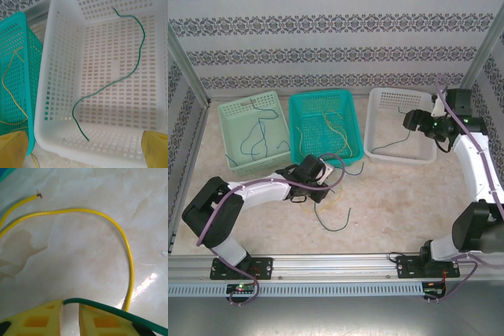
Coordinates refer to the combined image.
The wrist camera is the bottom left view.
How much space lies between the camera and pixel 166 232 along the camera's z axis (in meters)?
0.141

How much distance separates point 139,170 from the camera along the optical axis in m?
0.139

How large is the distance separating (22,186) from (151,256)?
12.6 cm

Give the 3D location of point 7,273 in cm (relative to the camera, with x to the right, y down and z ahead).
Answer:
(-6.0, 1.6, 11.1)

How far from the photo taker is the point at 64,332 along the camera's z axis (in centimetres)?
11.8

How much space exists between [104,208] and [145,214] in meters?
0.038

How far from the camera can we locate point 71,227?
124mm

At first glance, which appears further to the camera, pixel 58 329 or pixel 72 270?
pixel 72 270

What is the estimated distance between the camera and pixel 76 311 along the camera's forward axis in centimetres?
12.0

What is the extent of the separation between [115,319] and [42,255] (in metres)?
0.073

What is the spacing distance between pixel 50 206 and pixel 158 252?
0.337 ft

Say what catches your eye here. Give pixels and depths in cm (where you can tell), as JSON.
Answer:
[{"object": "dark green cable", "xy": [114, 311]}, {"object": "tabletop", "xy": [103, 244], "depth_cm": 12.8}]

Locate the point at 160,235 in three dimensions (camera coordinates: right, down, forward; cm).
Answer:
(6.8, -1.4, 13.9)

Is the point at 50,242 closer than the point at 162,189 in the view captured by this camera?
Yes

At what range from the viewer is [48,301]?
0.382 ft

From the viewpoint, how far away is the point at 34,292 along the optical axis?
0.377 ft

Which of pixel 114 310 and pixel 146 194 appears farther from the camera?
pixel 146 194

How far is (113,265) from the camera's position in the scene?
129 millimetres
